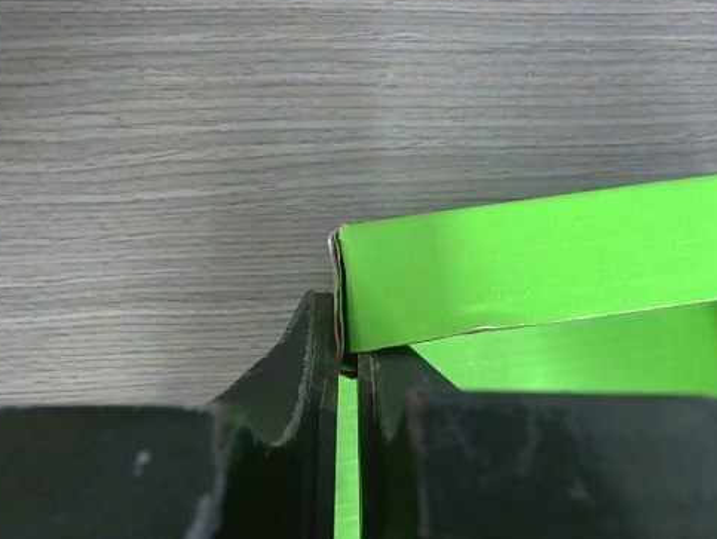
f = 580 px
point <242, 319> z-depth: 18.2 centimeters
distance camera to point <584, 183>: 19.3 centimeters
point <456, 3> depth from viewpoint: 19.1 centimeters
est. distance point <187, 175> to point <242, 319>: 4.8 centimeters
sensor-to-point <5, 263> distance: 17.6 centimeters
